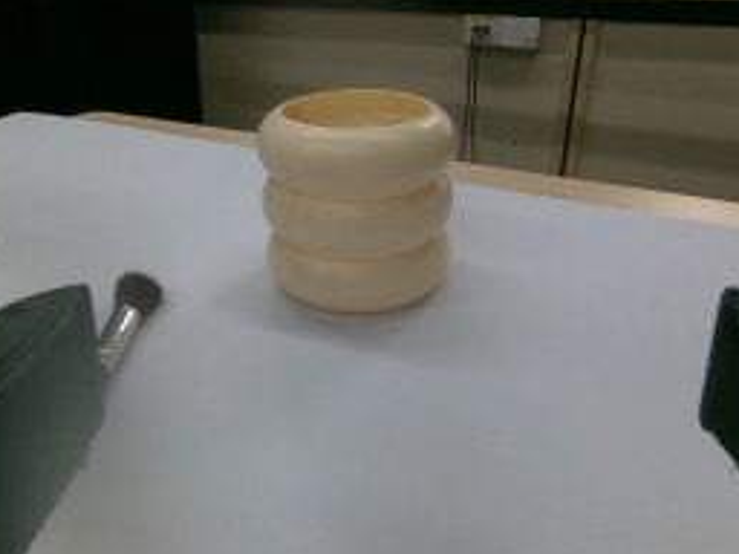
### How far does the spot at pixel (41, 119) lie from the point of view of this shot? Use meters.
0.665

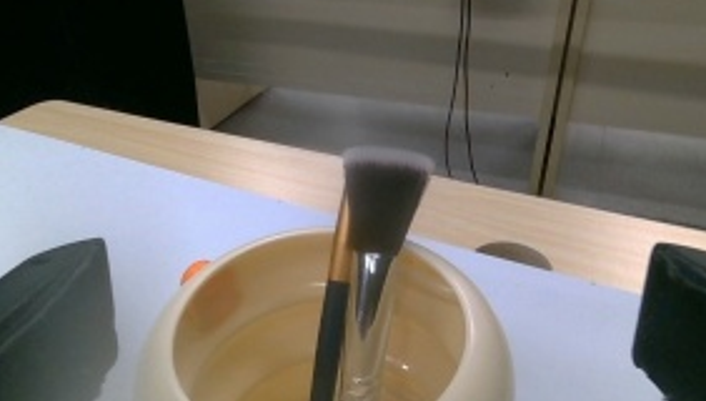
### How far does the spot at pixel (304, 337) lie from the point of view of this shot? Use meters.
0.198

